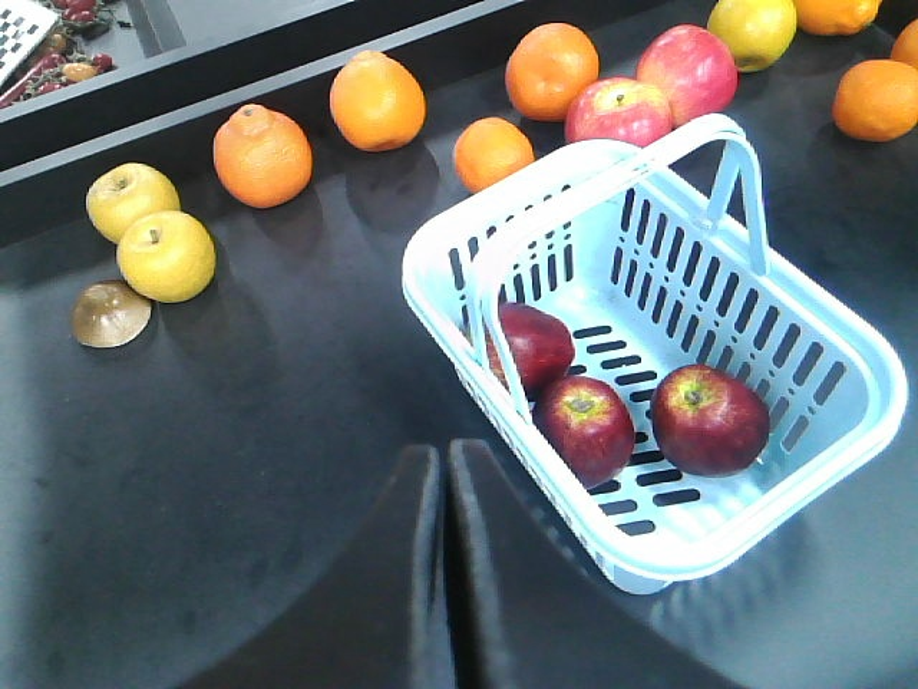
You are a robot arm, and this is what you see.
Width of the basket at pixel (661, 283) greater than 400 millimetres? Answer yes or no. No
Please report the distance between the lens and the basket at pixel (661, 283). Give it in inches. 21 inches or so.
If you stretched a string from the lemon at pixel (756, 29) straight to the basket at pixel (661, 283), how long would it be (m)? The distance is about 0.33 metres.
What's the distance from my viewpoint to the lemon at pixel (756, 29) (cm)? 69 centimetres.
